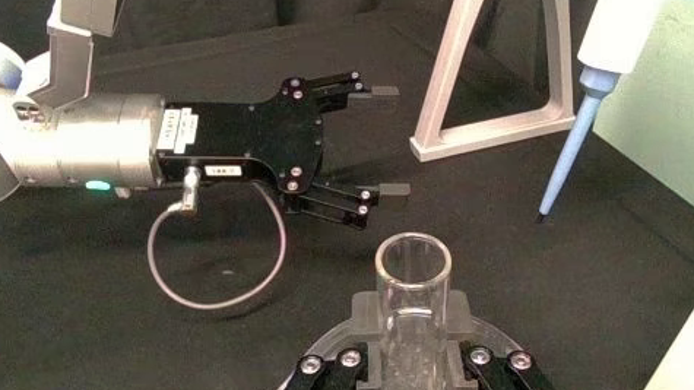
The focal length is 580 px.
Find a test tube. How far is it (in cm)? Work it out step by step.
Pixel: (414, 260)
Opposite edges: (380, 329), (446, 329)
Apparent size = 446 - 380 = 66 px
Actual size: about 1.6 cm
Distance from the camera = focal length * actual size / apparent size = 580 * 1.6 / 66 = 14.1 cm
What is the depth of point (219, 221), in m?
0.444
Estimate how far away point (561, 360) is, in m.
0.346
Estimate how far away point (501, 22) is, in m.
0.838
